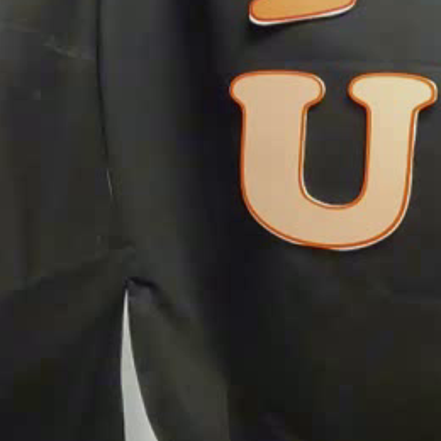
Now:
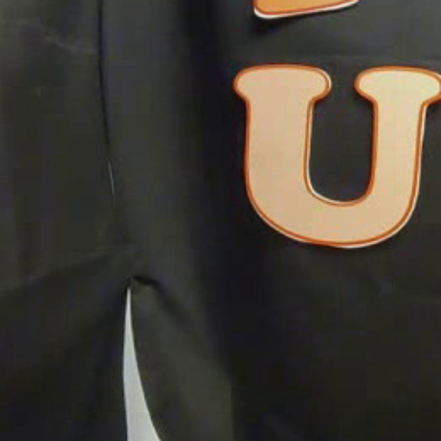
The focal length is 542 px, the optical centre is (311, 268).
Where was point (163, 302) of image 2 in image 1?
[160, 304]
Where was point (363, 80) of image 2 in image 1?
[356, 86]
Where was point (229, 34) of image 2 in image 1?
[225, 40]
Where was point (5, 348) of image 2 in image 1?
[7, 348]
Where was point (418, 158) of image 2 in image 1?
[410, 162]
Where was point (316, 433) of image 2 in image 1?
[310, 431]
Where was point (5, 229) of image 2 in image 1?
[7, 232]
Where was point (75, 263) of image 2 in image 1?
[74, 265]
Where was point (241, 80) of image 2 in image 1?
[237, 86]
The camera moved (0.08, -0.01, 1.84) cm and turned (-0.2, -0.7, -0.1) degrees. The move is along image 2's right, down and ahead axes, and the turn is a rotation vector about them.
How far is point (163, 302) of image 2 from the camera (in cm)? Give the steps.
Same point in image 1: (160, 304)
Lens distortion: too large to triangulate
Depth by eye ≈ 97.9 cm
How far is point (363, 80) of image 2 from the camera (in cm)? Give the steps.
Same point in image 1: (356, 86)
Lens distortion: too large to triangulate
Depth by eye ≈ 76.7 cm
